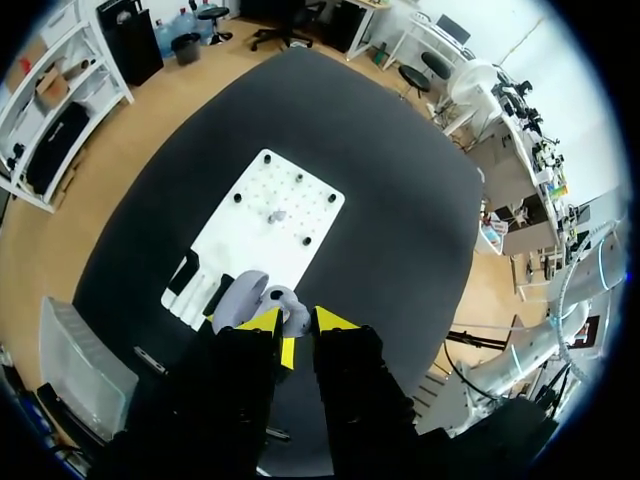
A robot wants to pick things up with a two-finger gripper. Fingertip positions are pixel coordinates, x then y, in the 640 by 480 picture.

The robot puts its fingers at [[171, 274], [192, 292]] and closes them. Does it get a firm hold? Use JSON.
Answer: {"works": true}

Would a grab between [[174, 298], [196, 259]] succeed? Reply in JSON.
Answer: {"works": false, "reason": "finger_hits_object"}

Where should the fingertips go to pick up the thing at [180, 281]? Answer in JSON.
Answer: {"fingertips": [[177, 264], [199, 282]]}

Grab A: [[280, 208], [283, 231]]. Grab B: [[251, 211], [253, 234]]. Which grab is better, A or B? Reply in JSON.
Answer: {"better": "A", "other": "misses"}

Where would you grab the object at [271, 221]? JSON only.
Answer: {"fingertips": [[275, 209], [278, 231]]}

